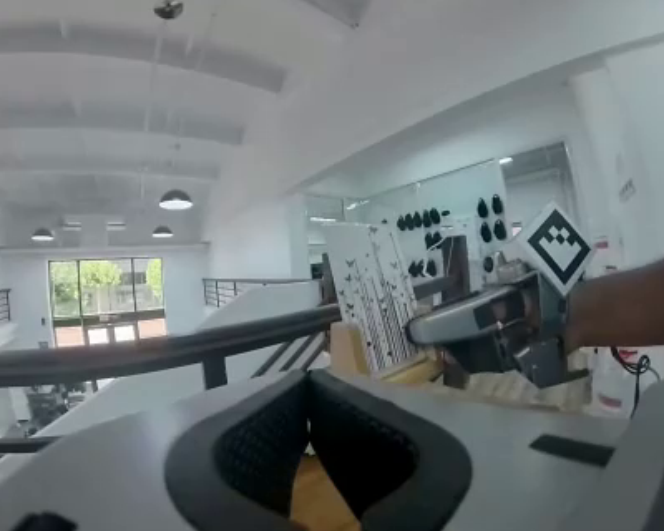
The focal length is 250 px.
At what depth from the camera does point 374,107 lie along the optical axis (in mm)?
2066

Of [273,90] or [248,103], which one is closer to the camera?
[273,90]

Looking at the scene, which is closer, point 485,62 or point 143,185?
point 485,62

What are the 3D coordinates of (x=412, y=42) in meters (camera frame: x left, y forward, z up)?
(-0.728, 1.633, 1.847)

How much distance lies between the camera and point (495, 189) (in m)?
3.05

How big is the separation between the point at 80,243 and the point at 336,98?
20.151 ft

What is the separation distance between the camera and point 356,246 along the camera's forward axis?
0.22 m

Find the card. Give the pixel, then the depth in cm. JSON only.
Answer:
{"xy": [371, 291], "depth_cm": 21.3}

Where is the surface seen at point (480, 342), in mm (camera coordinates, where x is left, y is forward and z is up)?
(-141, 221, -74)

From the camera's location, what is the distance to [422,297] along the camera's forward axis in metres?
1.36

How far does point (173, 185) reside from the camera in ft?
17.14

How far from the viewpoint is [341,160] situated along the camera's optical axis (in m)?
2.48

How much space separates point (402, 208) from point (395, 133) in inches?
89.31

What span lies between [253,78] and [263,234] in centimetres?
240.2

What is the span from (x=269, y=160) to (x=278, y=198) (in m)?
0.60

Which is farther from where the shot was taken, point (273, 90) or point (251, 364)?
point (273, 90)

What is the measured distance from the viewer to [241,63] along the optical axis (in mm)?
2558

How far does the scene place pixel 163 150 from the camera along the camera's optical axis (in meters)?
3.91
